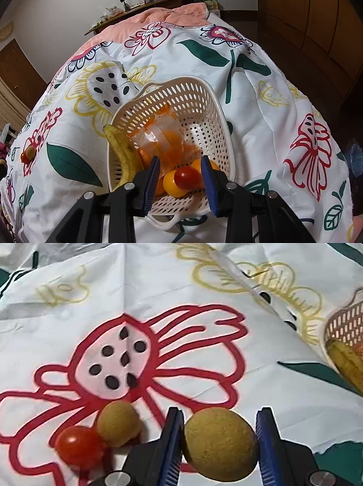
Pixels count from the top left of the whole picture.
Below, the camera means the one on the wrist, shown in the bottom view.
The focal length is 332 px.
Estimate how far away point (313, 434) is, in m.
0.178
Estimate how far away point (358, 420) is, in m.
0.183
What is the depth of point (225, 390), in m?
0.214
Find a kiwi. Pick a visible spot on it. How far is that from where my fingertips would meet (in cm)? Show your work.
Where the fingertips would meet: at (216, 422), depth ≈ 13.1 cm
Kiwi: at (220, 445), depth ≈ 10.6 cm
Ahead = object depth − fingertip depth = 10.6 − 13.1 = -2.5 cm
Right of the fingertips ≈ 0.1 cm
Down from the fingertips ≈ 0.1 cm
Distance = √(ahead² + right² + down²) = √((-2.5)² + 0.1² + 0.1²) = 2.5 cm
